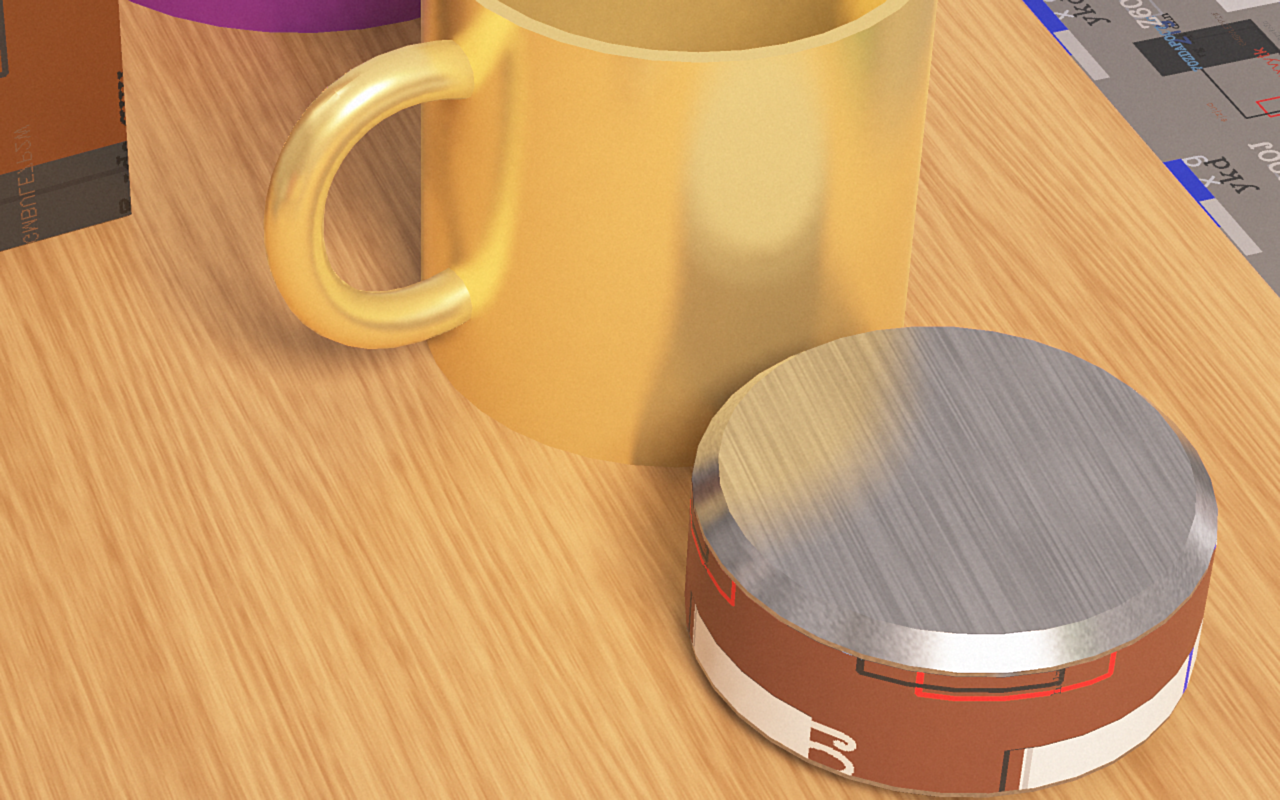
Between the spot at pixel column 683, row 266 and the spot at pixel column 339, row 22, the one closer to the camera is the spot at pixel column 683, row 266.
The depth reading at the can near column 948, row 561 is 57 centimetres.
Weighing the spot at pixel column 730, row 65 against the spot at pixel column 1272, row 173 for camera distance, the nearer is the spot at pixel column 730, row 65.
